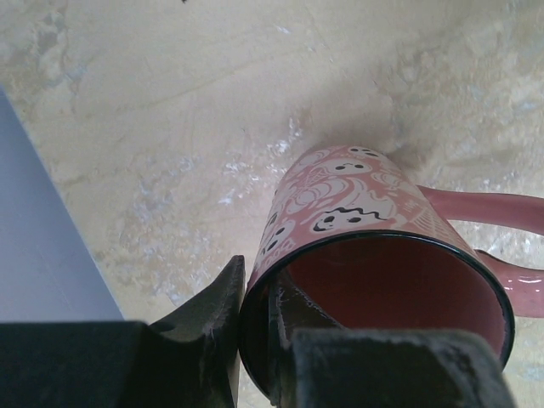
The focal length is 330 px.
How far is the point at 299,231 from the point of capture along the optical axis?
0.326 feet

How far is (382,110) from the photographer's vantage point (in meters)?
0.20

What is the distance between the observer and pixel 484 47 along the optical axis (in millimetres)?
181

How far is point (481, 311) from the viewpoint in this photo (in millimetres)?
98

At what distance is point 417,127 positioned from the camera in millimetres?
199

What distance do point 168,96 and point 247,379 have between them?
0.23m

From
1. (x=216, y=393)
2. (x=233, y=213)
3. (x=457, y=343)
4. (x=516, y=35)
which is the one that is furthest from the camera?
(x=233, y=213)

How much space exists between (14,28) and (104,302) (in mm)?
220

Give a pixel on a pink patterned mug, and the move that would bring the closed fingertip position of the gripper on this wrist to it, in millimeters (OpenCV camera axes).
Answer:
(357,213), offset (31, -23, -53)

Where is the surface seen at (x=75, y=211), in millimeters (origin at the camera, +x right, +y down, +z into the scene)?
(-163, 3, 266)

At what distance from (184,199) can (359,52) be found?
153 mm

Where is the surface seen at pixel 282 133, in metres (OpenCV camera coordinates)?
(0.004, -0.048, 0.216)

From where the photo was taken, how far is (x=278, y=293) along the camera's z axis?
0.10 metres

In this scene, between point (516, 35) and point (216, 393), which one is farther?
point (516, 35)

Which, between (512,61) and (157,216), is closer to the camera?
(512,61)

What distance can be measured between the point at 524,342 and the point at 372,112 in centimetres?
18.5

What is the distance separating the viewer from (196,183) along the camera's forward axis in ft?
0.78

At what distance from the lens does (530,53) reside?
178 mm
